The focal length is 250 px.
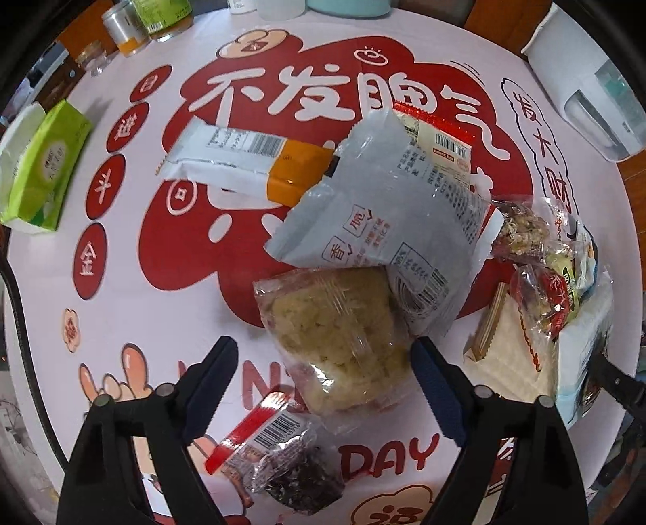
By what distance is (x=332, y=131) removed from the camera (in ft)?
0.47

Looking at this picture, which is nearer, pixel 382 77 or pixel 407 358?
pixel 407 358

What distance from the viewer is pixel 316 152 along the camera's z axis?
124mm

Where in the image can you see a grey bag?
(384, 210)

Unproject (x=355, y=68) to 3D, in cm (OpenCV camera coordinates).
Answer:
(2.8, -17.1, 15.2)

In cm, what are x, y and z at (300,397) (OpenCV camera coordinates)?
(-1.1, 6.8, 12.4)

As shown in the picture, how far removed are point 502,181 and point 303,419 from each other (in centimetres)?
21.4

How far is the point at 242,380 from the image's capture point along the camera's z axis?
0.407ft

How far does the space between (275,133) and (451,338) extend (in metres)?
0.17

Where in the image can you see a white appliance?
[585,93]

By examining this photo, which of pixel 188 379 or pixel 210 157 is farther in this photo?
pixel 210 157

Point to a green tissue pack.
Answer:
(44, 170)

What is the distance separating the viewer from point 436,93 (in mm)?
152

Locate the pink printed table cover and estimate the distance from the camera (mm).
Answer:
[133, 315], 125 mm

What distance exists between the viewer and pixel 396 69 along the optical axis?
154mm

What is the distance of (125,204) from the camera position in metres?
0.13

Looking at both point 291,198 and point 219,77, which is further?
point 219,77

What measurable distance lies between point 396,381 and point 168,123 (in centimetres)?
23.2

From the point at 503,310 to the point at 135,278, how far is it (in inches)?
9.34

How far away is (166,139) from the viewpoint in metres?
0.14

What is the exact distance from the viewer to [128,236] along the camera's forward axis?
13.1 cm
